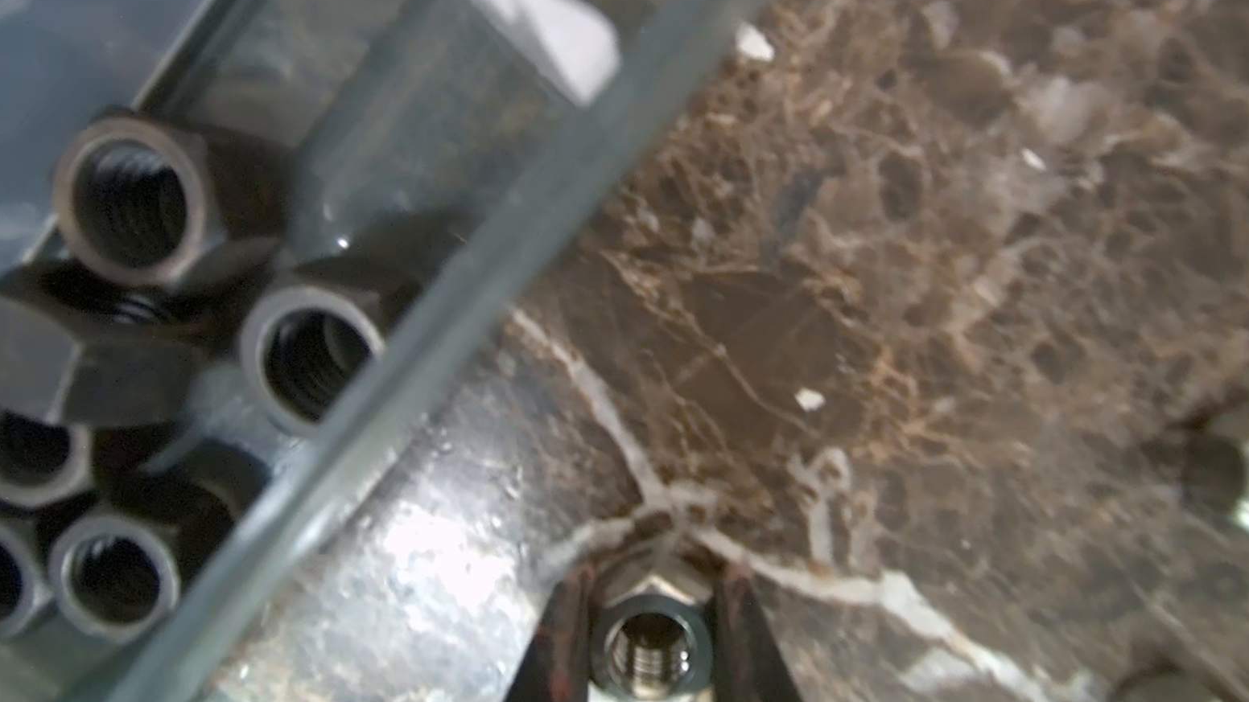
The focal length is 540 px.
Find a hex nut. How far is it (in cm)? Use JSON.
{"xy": [167, 207], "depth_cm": 8.2}
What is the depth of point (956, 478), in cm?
9.6
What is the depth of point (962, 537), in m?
0.098
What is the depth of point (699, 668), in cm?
9.0
